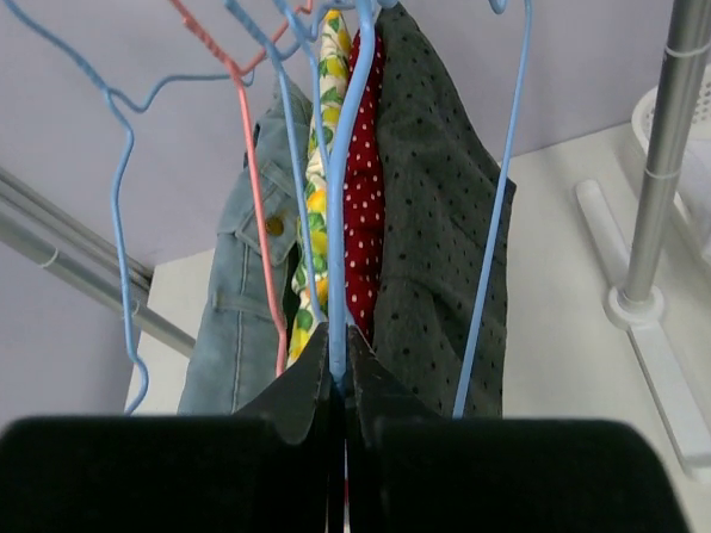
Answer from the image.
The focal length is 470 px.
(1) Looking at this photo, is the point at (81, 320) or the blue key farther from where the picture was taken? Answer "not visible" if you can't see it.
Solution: not visible
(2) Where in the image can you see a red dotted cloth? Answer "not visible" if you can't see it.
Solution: (363, 208)
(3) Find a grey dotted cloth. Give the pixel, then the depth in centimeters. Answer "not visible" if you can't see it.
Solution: (432, 219), 32.2 cm
